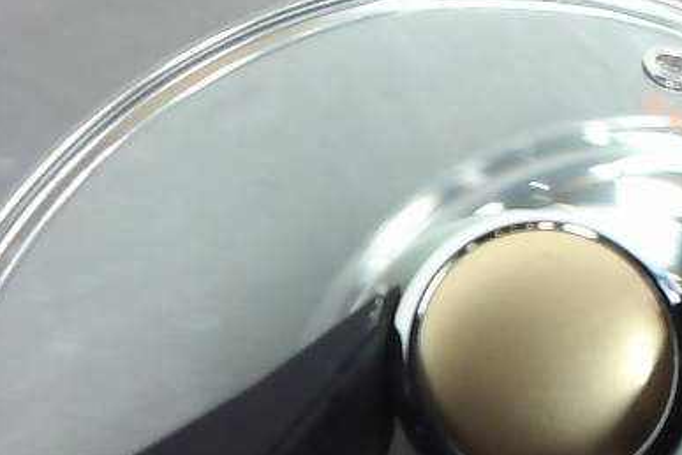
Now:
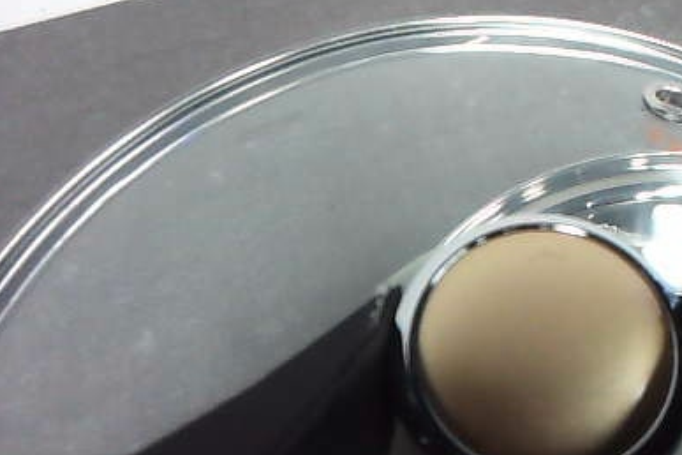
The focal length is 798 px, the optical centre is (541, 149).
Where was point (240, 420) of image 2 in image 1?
on the gripper
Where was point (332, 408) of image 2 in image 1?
on the gripper
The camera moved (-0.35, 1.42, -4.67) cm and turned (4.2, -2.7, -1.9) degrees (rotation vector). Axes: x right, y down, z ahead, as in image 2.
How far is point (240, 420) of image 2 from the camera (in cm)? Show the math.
Same point in image 1: it moves with the camera, so can't triangulate
Depth by eye ≈ 8.8 cm
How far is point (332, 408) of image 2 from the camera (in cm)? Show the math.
Same point in image 1: it moves with the camera, so can't triangulate
Depth by eye ≈ 9.7 cm
